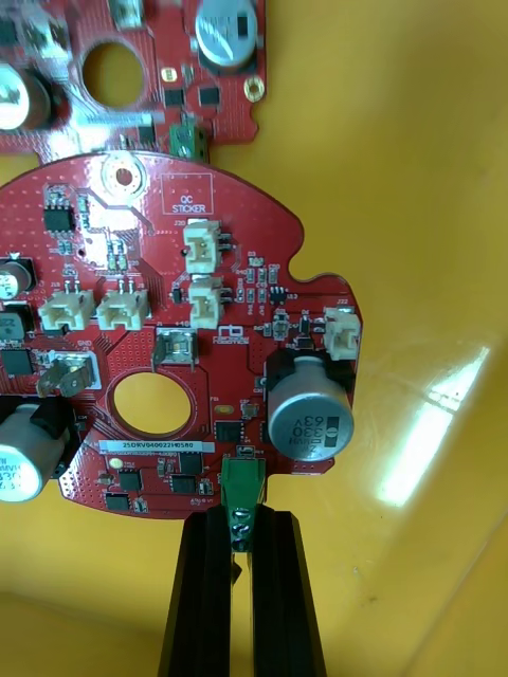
Q: Check if the spot at (x=131, y=653) is closer to camera than the spot at (x=26, y=262). Yes or no?
A: No
Q: How far from the camera would you say the spot at (x=125, y=614) is?
A: Around 0.186 m
Q: Where along the depth axis is the spot at (x=407, y=564), counting from the camera?
A: Around 0.180 m
Q: How much distance lies between the spot at (x=309, y=346) and the spot at (x=448, y=370), point to point?
A: Around 0.081 m
Q: Can you estimate how far the spot at (x=407, y=564) is from the spot at (x=131, y=653)?
A: Around 0.127 m
